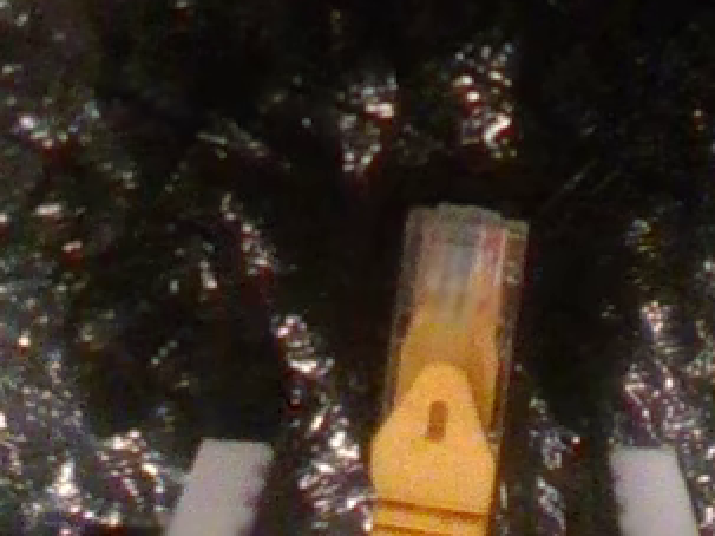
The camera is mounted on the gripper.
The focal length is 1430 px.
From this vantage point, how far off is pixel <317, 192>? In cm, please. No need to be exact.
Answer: 14 centimeters
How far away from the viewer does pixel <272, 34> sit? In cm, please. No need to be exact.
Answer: 13 centimeters
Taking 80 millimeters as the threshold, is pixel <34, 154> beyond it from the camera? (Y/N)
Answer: Y
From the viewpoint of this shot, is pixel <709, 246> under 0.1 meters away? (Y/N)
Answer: N
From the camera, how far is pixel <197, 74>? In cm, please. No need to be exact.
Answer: 13 centimeters
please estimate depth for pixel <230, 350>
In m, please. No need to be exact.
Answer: 0.15 meters
